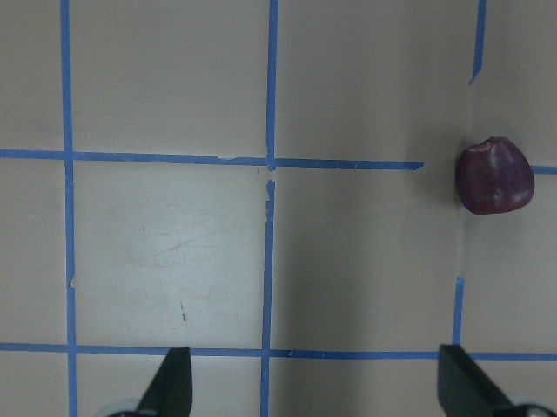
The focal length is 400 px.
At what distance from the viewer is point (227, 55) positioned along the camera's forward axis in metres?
0.470

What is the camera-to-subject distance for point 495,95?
48.2 cm

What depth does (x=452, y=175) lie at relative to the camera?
0.491m

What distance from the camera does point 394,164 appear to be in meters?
0.486

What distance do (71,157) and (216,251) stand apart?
204 millimetres

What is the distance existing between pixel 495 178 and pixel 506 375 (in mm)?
268

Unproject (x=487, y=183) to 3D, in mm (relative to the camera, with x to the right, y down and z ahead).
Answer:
(224, -29, 436)

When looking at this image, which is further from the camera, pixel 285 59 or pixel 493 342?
pixel 493 342

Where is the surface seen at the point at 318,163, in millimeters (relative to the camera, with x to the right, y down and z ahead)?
(45, -56, 485)

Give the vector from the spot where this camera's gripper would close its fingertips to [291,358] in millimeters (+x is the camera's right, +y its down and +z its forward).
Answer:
(2, 130, 348)

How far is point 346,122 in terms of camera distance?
481 millimetres

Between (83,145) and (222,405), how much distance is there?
0.364 meters

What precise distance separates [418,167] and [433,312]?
0.601 feet

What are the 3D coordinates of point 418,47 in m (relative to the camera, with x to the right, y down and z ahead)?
(0.161, -0.191, 0.473)

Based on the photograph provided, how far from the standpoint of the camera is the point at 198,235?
1.610 feet

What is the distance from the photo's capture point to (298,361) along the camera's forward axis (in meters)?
0.509

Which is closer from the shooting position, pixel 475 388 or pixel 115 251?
pixel 475 388

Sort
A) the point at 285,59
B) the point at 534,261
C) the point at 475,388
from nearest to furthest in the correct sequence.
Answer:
the point at 475,388
the point at 285,59
the point at 534,261

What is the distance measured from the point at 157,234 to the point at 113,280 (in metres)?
0.078

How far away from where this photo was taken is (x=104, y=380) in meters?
0.507

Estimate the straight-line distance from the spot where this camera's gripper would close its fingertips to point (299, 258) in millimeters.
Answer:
336

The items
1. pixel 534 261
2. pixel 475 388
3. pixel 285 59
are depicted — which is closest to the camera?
pixel 475 388

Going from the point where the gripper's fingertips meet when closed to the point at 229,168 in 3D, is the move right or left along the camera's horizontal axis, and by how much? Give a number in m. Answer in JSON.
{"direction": "left", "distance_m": 0.074}

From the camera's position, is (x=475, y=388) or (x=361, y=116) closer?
(x=475, y=388)

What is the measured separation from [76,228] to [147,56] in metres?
0.223

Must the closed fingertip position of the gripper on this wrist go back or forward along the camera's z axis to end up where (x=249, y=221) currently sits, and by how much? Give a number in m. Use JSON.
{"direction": "forward", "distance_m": 0.330}

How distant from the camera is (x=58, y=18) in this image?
46.1 cm
